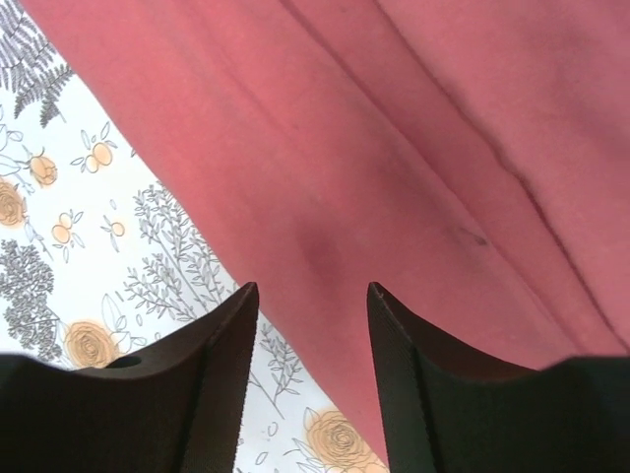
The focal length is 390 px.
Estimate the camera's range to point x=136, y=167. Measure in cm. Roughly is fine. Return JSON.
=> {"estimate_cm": 21}
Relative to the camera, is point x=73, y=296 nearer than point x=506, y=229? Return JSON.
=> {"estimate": false}
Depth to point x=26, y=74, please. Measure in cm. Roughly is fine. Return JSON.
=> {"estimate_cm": 21}
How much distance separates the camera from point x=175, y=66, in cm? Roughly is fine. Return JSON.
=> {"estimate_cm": 19}
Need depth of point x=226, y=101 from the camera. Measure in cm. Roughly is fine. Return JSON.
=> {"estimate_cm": 19}
